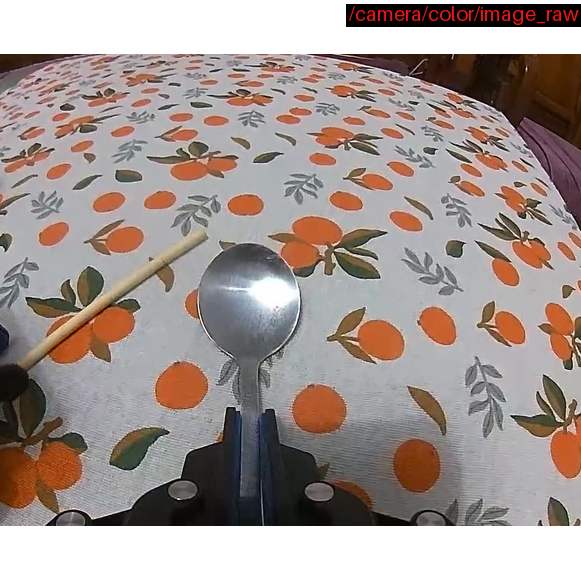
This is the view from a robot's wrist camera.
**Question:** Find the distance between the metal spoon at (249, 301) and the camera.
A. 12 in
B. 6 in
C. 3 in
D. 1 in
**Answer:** B.

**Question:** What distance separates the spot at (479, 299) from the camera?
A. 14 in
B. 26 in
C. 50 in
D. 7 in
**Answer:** D.

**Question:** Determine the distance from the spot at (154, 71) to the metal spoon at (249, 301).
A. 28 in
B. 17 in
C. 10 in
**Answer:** B.

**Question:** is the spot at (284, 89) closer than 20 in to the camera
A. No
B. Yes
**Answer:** B.

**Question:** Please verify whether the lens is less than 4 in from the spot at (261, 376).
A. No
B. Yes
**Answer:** A.

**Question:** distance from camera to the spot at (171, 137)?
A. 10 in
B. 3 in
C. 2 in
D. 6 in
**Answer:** A.

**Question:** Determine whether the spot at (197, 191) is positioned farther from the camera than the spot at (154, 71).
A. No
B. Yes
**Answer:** A.

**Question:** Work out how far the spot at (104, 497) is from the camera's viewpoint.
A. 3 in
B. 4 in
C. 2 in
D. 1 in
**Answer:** B.

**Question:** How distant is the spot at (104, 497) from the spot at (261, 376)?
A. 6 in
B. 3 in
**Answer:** B.

